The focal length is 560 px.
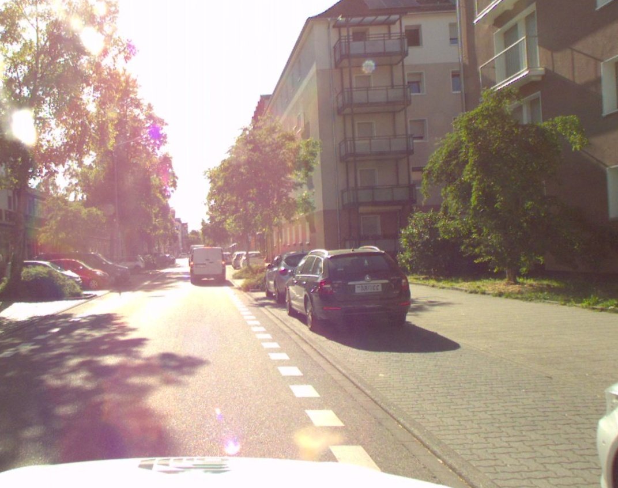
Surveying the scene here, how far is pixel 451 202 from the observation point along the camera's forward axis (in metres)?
16.9

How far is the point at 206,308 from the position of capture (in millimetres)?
15170

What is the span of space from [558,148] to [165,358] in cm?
1517

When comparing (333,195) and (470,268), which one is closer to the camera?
(470,268)

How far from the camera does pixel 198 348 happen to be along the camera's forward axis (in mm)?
8649

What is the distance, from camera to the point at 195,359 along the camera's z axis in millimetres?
7731

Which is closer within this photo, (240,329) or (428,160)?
(240,329)

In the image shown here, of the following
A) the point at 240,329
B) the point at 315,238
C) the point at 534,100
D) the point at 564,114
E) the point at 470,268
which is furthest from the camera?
the point at 315,238

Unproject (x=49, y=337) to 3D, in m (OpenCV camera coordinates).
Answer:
(-5.22, 1.88, 10.38)

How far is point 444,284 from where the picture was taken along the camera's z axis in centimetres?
1912

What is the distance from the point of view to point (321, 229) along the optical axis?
116 feet

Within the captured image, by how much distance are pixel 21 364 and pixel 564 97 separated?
17.0 meters

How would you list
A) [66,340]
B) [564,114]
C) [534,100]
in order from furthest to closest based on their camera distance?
[534,100]
[564,114]
[66,340]

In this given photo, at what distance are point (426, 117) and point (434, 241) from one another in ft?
51.4

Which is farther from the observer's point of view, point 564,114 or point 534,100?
point 534,100

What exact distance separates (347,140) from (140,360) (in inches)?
1056

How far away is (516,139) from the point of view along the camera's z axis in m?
16.1

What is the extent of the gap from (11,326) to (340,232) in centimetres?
2408

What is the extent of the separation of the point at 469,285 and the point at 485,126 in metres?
4.41

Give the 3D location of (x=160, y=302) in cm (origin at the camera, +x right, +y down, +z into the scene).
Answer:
(-477, 186, 1713)

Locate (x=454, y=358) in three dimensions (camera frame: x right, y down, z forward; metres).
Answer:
(1.75, 1.46, 7.85)

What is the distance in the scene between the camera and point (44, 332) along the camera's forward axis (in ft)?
37.0

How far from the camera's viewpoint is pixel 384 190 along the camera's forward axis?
3345 cm
